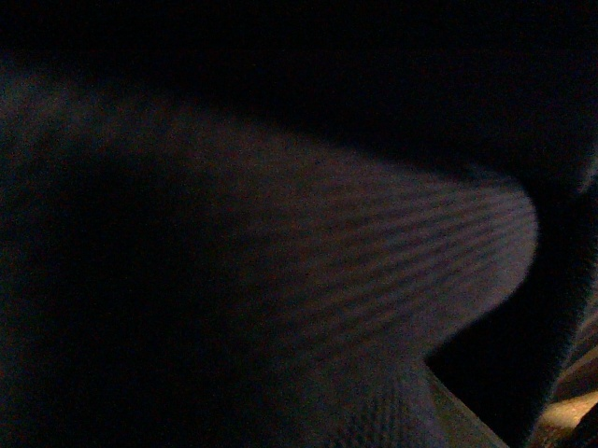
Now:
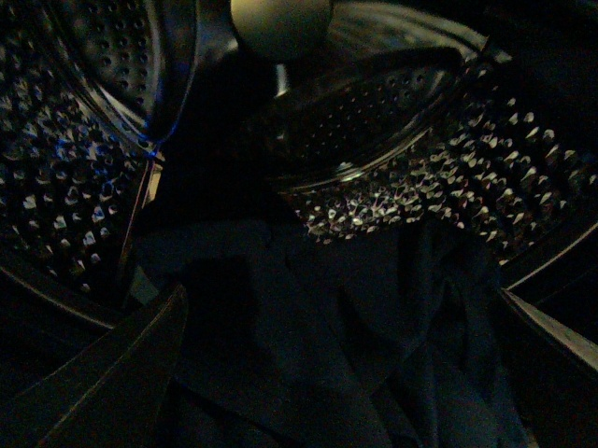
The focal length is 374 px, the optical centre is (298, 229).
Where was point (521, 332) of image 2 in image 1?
on the gripper
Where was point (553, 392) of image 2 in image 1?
on the gripper
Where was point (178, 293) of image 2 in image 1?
on the gripper
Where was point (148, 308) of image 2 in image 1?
on the gripper
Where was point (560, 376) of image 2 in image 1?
on the gripper
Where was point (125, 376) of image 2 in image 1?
on the gripper
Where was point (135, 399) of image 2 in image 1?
on the gripper
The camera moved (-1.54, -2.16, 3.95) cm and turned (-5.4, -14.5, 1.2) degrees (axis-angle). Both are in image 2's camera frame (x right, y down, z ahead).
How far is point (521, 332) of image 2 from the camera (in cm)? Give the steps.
In image 1: it moves with the camera, so can't triangulate
Depth by eye ~ 8.6 cm
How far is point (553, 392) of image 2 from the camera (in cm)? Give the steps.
In image 1: it moves with the camera, so can't triangulate
Depth by eye ~ 7.8 cm
